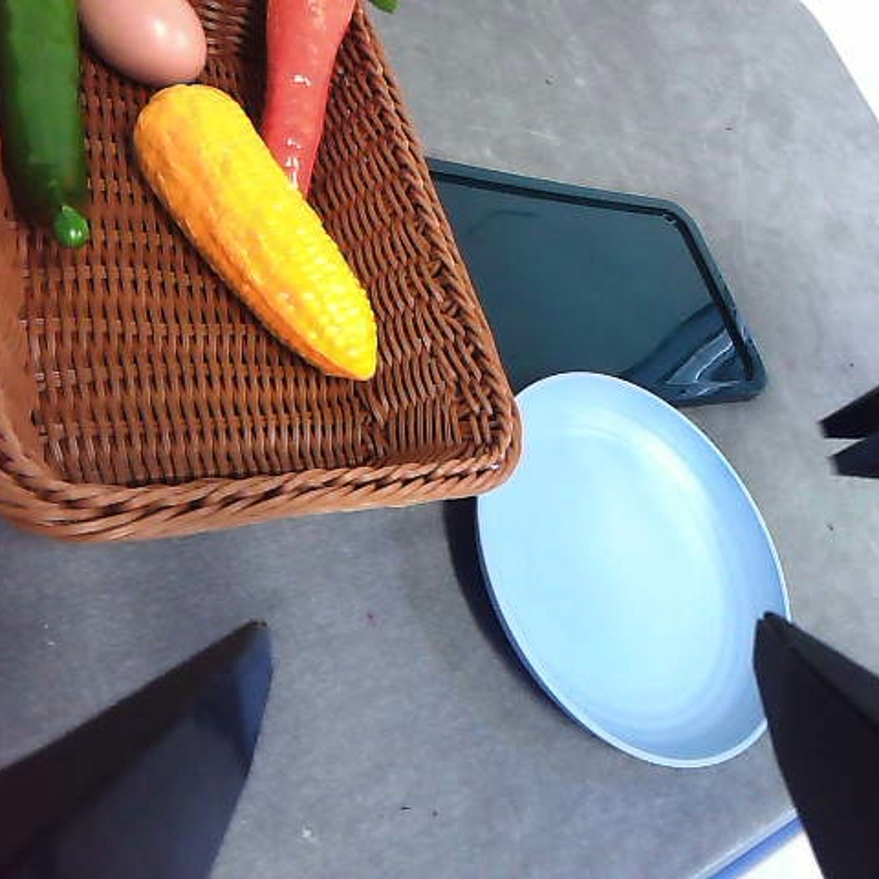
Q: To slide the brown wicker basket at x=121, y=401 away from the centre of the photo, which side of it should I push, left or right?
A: right
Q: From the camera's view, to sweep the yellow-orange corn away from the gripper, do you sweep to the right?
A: no
